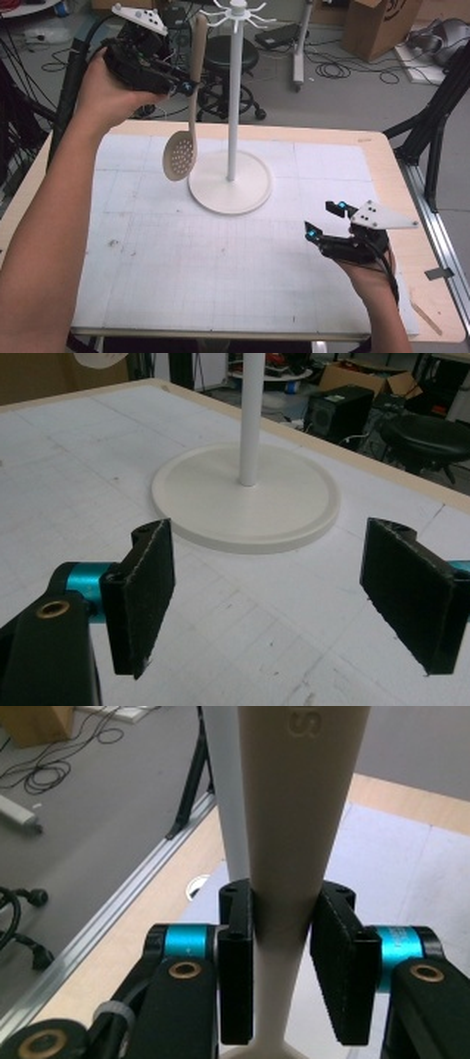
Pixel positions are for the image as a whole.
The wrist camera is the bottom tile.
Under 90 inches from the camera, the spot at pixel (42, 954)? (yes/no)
Yes.
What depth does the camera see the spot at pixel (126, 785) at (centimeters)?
171.9 centimeters.
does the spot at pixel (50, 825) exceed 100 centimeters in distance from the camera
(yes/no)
Yes.
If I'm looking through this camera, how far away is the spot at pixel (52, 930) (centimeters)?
126.6 centimeters.
